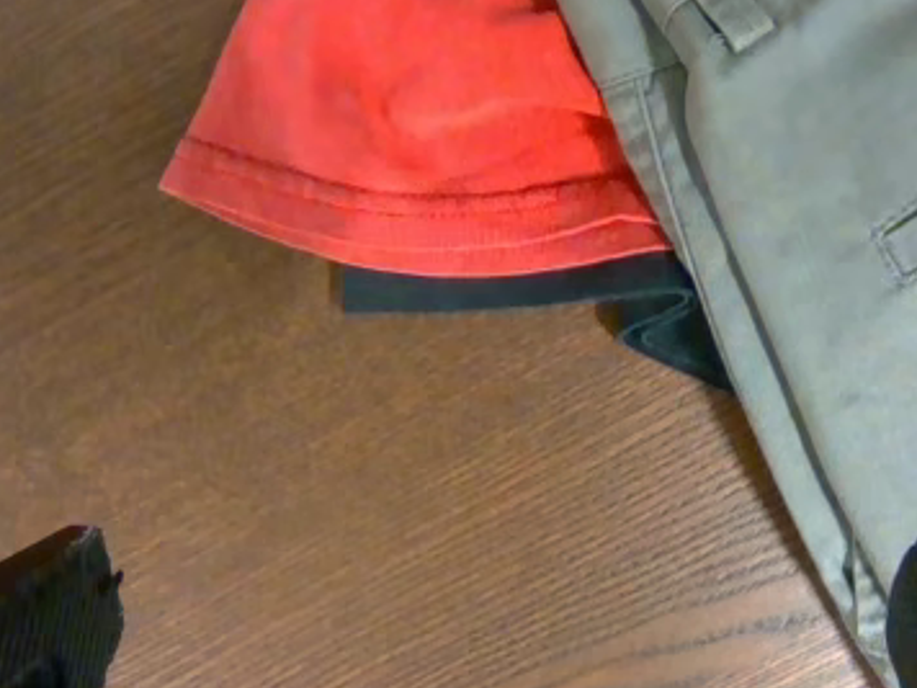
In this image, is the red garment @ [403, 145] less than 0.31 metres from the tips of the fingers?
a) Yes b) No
a) Yes
